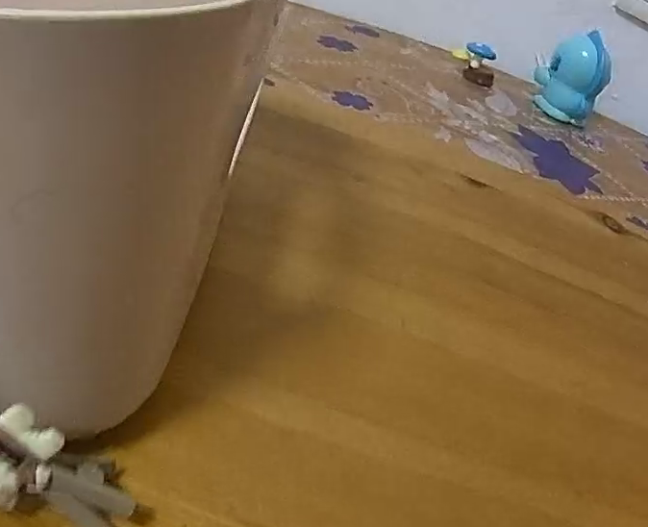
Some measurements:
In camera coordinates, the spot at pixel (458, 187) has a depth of 14 inches.
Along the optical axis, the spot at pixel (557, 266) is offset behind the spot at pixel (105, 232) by 8 inches.
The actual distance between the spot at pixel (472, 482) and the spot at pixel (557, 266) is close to 6 inches.
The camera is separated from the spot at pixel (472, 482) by 8 inches.
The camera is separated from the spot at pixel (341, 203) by 12 inches.
